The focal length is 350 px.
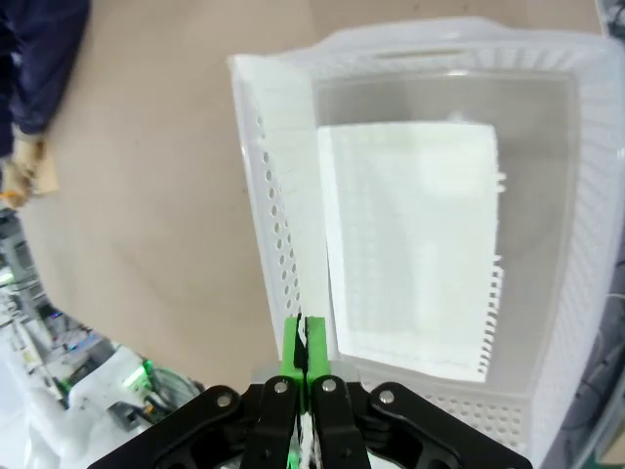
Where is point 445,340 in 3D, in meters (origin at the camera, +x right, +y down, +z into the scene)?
(0.109, 0.080, 0.270)

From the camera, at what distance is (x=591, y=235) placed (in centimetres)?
15.7

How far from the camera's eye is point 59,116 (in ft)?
1.504

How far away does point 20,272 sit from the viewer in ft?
6.021

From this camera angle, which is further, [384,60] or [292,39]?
[292,39]

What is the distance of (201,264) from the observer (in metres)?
0.389

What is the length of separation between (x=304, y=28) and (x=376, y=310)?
0.234 metres

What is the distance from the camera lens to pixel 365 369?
0.325 meters

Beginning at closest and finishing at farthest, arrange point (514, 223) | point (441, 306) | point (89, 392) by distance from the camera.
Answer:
point (514, 223), point (441, 306), point (89, 392)

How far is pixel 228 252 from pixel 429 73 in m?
0.255

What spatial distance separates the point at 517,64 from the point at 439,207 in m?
0.111

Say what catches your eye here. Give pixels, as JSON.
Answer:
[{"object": "white mesh basket", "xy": [261, 244]}]

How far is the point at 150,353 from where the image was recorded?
55.8cm

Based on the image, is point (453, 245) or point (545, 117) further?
point (453, 245)

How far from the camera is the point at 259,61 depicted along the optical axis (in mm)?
184

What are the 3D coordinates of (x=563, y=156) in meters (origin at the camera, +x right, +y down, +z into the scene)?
(0.161, -0.055, 0.182)

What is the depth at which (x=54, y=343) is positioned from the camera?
7.058 feet

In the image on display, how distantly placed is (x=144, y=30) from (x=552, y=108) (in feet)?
1.278
